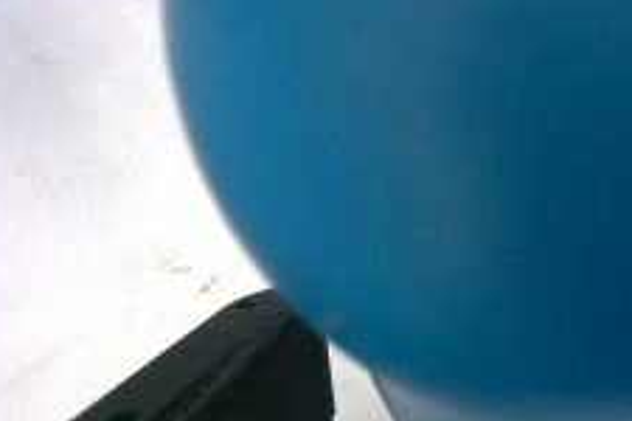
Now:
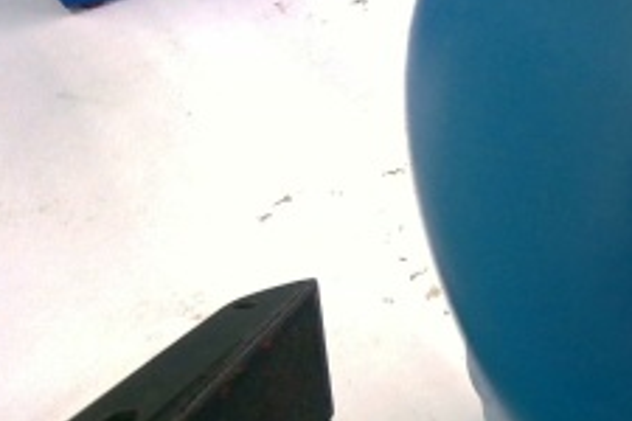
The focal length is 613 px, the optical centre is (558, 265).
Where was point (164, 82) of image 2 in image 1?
[136, 42]
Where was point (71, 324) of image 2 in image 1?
[53, 282]
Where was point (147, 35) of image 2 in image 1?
out of view
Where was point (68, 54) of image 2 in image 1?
[39, 17]
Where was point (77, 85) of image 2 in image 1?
[49, 48]
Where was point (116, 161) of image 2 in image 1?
[91, 122]
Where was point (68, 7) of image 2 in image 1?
out of view
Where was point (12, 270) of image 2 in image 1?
out of view
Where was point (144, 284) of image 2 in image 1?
[123, 241]
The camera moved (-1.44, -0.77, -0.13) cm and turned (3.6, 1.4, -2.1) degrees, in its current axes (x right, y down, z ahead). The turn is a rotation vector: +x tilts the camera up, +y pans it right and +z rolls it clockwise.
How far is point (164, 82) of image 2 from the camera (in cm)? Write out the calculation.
Same point in image 1: (136, 42)
Lens distortion: small
Without the rotation = (136, 42) rotated by (-3.6, -1.4, 2.1) degrees = (131, 66)
Shift in x = 131 − 164 = -33 px
Pixels from centre = 131 − 558 = -427 px
Depth = (focal length × move right − pixels from centre × move ahead) / shift = (613 × (-1.44) − (-427) × (-0.13)) / (-33) = (-882.72 − 55.51) / (-33) = -938.23 / (-33) = 28.4 cm
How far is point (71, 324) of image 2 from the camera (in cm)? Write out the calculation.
Same point in image 1: (53, 282)
Lens distortion: small
Without the rotation = (53, 282) rotated by (-3.6, -1.4, 2.1) degrees = (25, 302)
Shift in x = 25 − 71 = -46 px
Pixels from centre = 25 − 558 = -533 px
Depth = (focal length × move right − pixels from centre × move ahead) / shift = (613 × (-1.44) − (-533) × (-0.13)) / (-46) = (-882.72 − 69.29) / (-46) = -952.01 / (-46) = 20.7 cm
